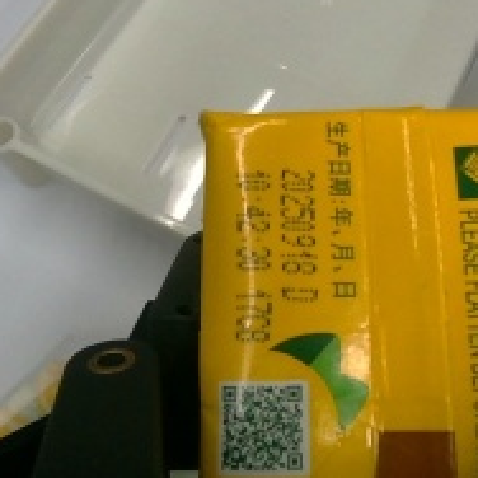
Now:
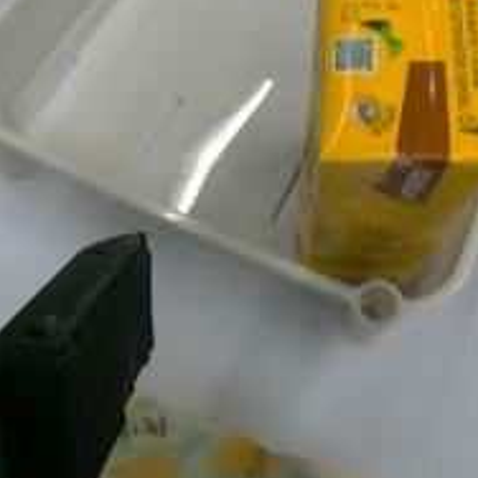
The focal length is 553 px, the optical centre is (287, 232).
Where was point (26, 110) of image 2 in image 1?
[43, 124]
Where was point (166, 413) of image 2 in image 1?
hidden
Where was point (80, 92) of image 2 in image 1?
[90, 107]
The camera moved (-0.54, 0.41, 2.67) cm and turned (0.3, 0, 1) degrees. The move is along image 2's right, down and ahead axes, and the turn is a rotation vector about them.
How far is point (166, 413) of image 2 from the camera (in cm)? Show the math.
Match in image 1: hidden, so can't triangulate
Depth by eye ~ 16.1 cm
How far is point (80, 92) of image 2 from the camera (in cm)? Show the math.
Match in image 1: (90, 107)
Lens distortion: small
Without the rotation = (90, 107) rotated by (-0.3, 0, -1) degrees = (88, 113)
Parallax in y = 113 - 92 = 21 px
Pixels from centre = 113 - 232 = -119 px
Depth = (focal length * move down - pixels from centre * move ahead) / parallax = (553 * 0.41 - (-119) * 2.67) / 21 = (226.73 - (-317.73)) / 21 = 544.46 / 21 = 25.9 cm
